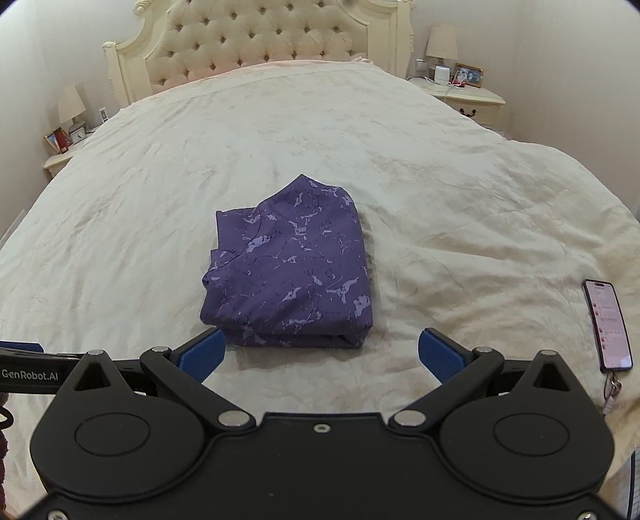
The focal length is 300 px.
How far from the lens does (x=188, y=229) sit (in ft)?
1.88

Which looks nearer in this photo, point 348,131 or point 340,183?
point 340,183

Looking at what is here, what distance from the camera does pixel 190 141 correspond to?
873mm

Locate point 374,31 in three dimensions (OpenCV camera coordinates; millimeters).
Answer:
(282, -1345, 1252)

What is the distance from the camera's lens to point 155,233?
57.4 cm

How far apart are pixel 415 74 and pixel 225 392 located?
1.88 metres

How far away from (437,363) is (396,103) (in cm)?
108.2

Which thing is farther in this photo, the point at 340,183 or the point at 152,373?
the point at 340,183

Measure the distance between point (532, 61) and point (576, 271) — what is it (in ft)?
5.36

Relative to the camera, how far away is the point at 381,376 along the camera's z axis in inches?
13.90

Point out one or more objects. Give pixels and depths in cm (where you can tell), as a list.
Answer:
- tufted headboard (271, 36): 124.4 cm
- whole smartphone (607, 323)
- purple garment (292, 271)

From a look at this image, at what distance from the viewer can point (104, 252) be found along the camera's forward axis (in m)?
0.55

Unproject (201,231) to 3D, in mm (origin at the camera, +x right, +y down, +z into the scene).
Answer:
(-248, -83, 564)

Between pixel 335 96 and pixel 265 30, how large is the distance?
754 millimetres

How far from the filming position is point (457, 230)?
44.0 cm

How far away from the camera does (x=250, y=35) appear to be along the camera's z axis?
48.04 inches

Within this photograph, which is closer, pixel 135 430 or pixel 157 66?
pixel 135 430

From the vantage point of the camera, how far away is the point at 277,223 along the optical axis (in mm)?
452
